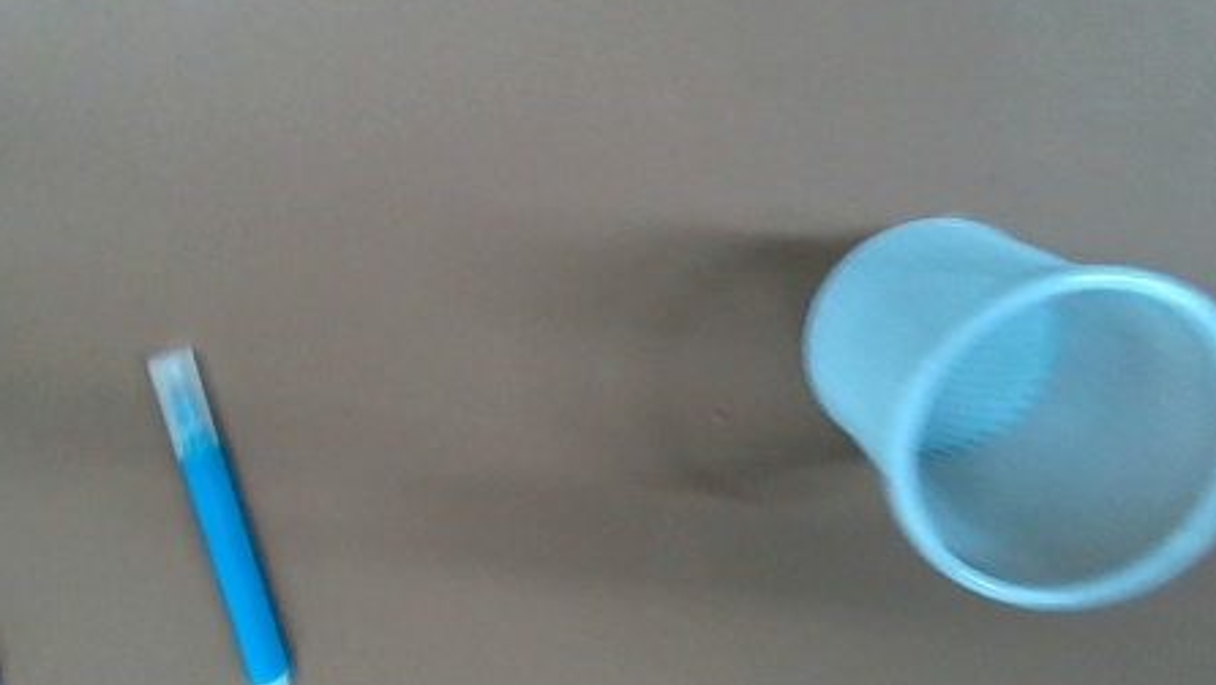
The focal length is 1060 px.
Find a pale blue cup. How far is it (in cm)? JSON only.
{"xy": [1061, 421], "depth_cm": 32.8}
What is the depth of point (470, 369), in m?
0.358
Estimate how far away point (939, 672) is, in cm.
38.6
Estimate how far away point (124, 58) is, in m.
0.333
